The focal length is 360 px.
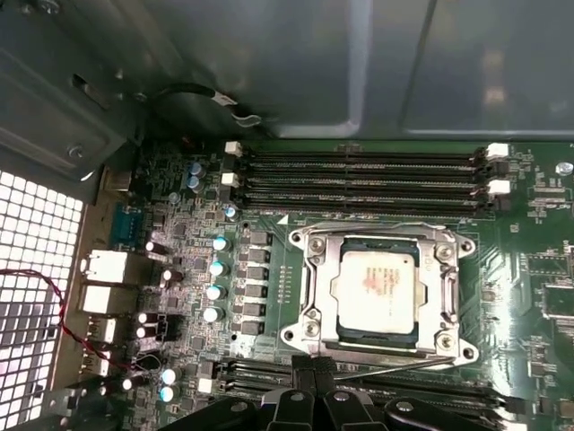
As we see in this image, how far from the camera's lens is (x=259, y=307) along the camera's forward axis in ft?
0.65

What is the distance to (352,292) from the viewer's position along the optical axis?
0.19m

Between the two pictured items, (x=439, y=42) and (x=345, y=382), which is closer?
(x=439, y=42)

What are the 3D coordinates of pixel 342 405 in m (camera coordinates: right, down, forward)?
(0.016, 0.054, 0.102)

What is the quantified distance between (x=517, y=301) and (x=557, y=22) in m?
0.13

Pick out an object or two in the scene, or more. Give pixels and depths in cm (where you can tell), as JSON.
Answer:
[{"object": "thin wire lever", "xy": [404, 367]}, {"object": "cpu cover", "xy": [428, 297], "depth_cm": 18.5}]

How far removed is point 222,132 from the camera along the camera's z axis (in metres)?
0.23

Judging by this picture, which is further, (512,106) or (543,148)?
(543,148)

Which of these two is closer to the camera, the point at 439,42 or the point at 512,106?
the point at 439,42

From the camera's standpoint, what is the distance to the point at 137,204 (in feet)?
0.76

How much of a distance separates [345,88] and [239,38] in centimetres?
5.8

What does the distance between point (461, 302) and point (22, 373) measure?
0.22 m

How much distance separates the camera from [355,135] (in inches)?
8.52

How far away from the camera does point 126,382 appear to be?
196 millimetres

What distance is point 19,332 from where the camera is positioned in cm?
16.2

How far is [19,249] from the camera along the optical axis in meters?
0.16

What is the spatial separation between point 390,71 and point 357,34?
0.03 meters

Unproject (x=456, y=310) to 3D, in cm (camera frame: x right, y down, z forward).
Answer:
(8.8, 4.7, 18.3)
